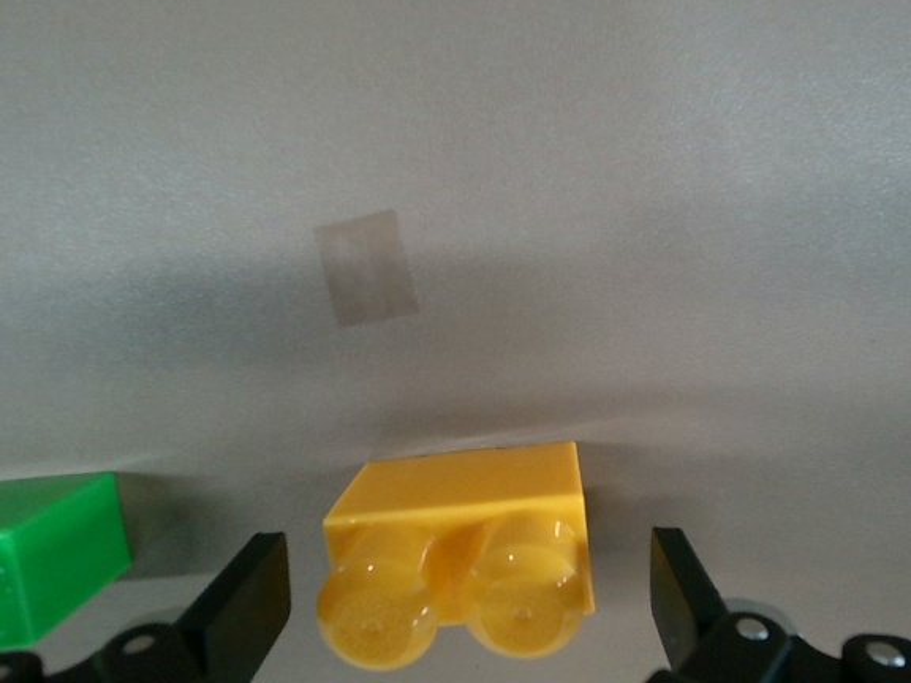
> which one closer to gripper, the yellow block or the green brick?
The yellow block.
